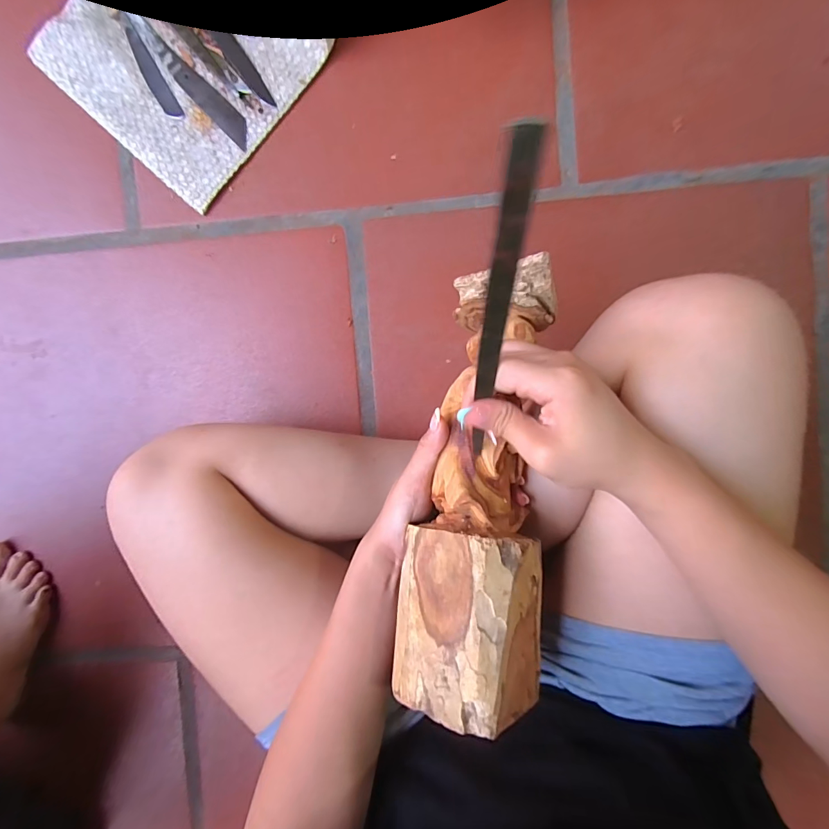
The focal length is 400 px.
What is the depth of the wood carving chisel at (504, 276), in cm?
21.8
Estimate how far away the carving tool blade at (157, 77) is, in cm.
48.5
